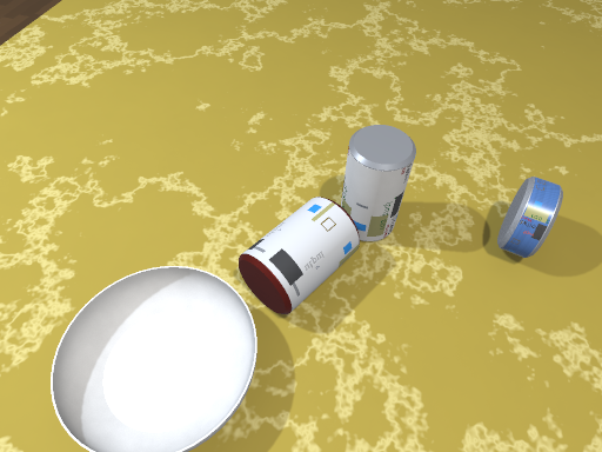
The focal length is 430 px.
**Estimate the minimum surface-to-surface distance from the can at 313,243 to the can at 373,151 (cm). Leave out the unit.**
2.0

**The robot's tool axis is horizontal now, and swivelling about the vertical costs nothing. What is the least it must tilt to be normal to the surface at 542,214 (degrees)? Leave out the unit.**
53

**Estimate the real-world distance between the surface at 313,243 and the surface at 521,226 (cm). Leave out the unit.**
21.4

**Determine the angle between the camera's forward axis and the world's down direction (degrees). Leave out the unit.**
38

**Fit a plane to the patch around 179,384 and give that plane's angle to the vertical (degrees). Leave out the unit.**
90

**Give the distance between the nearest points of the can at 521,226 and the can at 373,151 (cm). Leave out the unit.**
11.2

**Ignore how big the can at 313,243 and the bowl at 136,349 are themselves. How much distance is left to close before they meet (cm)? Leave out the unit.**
2.2

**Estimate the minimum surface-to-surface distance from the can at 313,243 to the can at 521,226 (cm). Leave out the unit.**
15.4

